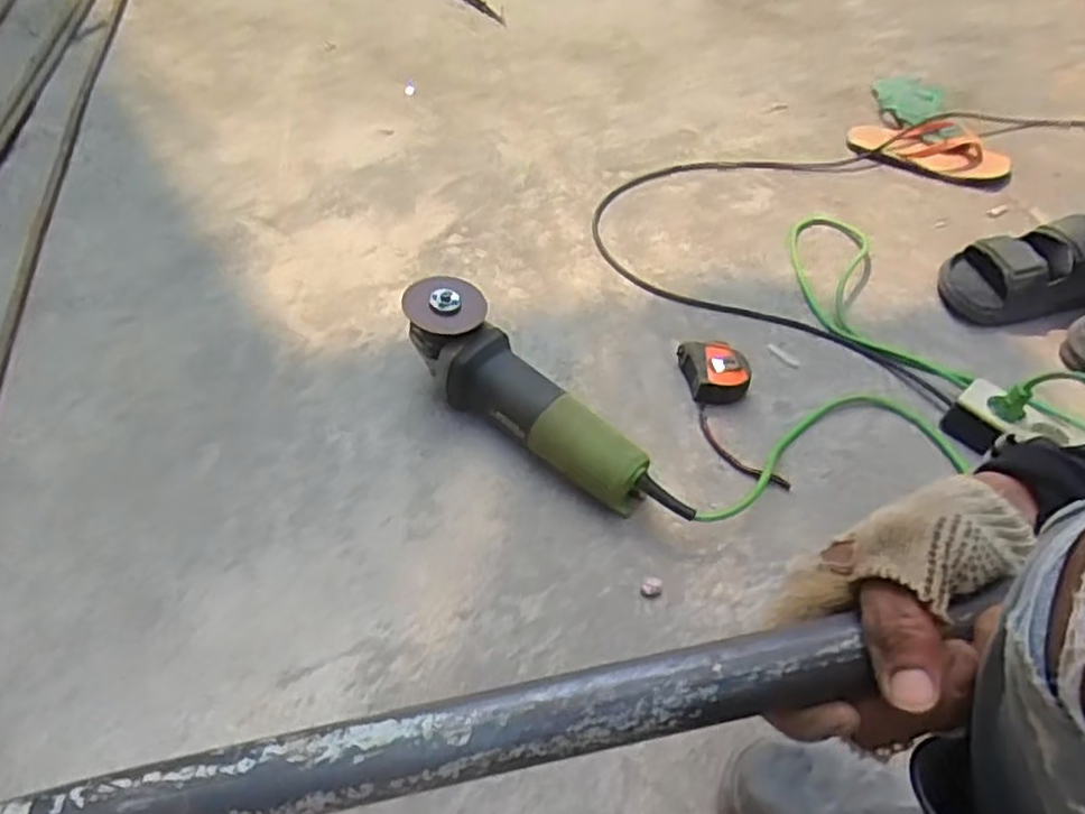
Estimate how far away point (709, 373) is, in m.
0.77
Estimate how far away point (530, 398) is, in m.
0.66
